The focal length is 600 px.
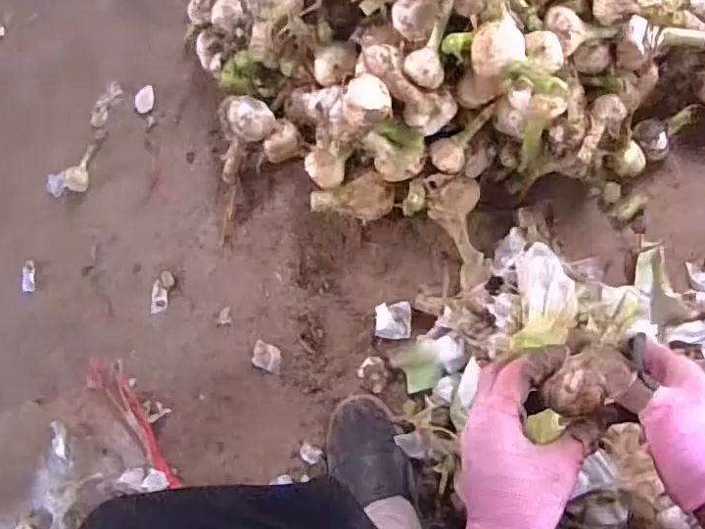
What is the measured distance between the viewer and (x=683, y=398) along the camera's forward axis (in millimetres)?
314

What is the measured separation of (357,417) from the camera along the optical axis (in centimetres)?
65.1

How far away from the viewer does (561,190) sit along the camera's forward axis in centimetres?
66.9

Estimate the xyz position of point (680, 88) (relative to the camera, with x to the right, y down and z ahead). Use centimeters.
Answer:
(39.2, -21.7, 63.1)

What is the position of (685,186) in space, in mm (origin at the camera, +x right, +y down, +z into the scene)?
(399, -93, 641)

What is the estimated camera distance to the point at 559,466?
336 mm

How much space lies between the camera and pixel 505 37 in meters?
0.536

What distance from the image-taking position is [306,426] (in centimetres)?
69.9

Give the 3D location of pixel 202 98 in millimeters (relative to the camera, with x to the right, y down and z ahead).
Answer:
(-223, -225, 818)

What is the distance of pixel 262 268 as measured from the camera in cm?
74.9

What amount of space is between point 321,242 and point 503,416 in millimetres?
420

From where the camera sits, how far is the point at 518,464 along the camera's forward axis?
1.100 feet

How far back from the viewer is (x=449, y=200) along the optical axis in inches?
25.76
